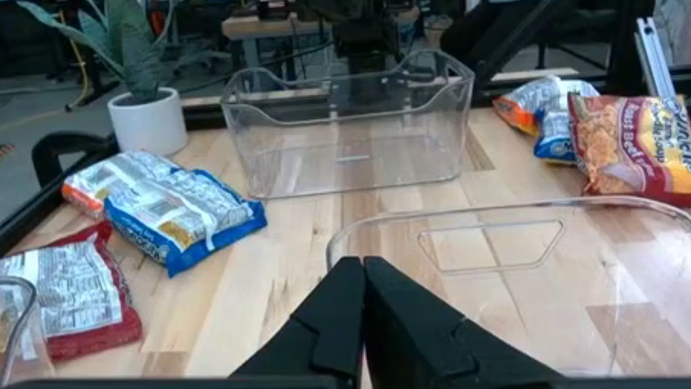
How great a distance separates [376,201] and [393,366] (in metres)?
0.433

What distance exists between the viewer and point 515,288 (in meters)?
0.373

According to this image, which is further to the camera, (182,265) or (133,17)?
(133,17)

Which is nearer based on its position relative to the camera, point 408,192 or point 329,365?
point 329,365

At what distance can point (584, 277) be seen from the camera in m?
0.379

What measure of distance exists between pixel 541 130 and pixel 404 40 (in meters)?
0.187

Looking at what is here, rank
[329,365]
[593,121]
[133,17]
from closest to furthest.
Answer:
[329,365] < [593,121] < [133,17]

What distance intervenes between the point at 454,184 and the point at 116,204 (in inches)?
13.69

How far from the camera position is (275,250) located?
439 millimetres

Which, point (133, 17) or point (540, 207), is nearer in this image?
point (540, 207)

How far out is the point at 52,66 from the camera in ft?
15.008

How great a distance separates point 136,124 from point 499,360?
2.192 feet

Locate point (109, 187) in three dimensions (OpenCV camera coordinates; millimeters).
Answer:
(-261, -7, 529)

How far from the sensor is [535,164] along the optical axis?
1.833ft

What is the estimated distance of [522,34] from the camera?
2.350 ft

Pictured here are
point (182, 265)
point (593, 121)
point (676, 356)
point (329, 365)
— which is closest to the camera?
point (329, 365)

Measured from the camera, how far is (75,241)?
0.425 meters

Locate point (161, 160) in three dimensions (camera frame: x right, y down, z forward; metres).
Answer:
(-0.226, -0.042, 0.592)

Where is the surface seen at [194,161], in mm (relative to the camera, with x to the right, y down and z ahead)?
(-204, -44, 658)

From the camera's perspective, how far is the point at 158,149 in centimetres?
67.3

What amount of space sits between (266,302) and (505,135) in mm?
406

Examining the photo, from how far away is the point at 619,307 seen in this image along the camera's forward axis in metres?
0.348

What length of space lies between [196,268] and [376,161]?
21.4 cm
